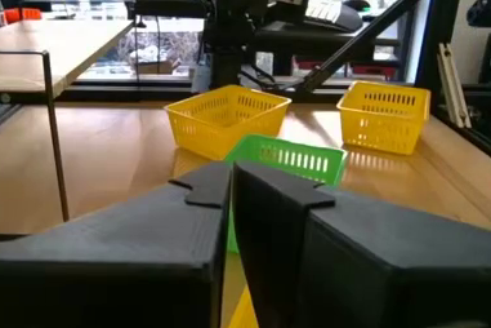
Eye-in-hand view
**Question:** Distance from the end of the fingers to the thin black post at [44, 57], please. No need to be exact. Reply in plain English.
**Answer:** Distance from the fingertips to the thin black post at [44, 57]: 0.27 meters.

**Question:** For this image, determine the depth of the green basket at [311, 162]. No need to be exact. Use a full sentence.
**Answer:** The camera is separated from the green basket at [311, 162] by 0.50 meters.

**Question:** How far left or right should I steer the arm to line up with the green basket at [311, 162]? No need to be exact. Use a full sentence.
**Answer:** The off-center distance of the green basket at [311, 162] from the gripper centerline is 0.13 meters to the right.

